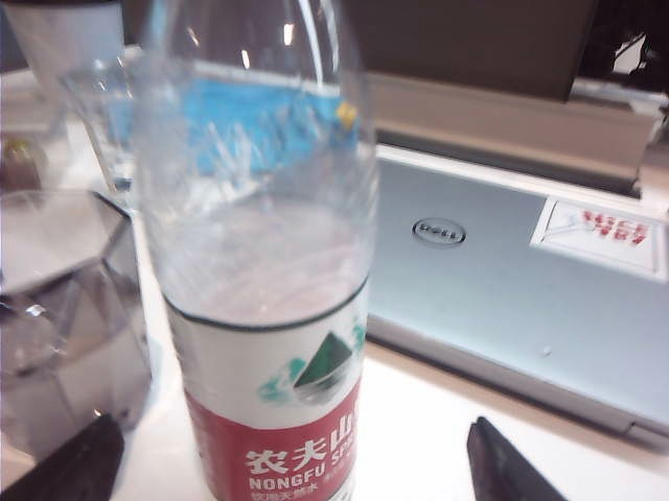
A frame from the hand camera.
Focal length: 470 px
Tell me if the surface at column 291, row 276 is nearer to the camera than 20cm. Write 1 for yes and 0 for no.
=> 1
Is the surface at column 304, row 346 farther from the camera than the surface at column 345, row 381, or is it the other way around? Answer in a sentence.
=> The surface at column 345, row 381 is more distant.
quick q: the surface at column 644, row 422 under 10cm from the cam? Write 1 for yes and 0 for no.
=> 0
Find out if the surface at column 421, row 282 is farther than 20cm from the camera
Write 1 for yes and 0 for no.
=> 1
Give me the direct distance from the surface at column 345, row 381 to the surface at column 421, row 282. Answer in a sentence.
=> I get 17.2cm.
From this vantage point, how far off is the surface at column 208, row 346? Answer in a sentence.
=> The surface at column 208, row 346 sits about 12.1cm away.
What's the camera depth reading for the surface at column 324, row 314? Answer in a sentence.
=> The depth is 12.0cm.
